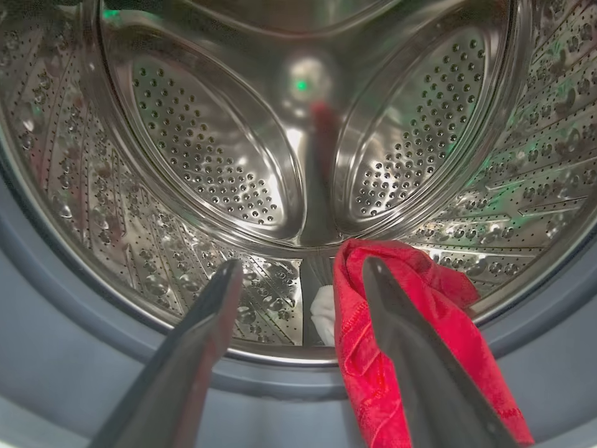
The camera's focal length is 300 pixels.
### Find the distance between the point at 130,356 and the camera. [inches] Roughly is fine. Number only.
8

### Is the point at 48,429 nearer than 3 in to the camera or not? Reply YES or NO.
NO.

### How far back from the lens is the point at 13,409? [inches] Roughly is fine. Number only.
5

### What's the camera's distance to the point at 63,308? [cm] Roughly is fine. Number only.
19

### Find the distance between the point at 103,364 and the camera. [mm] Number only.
182

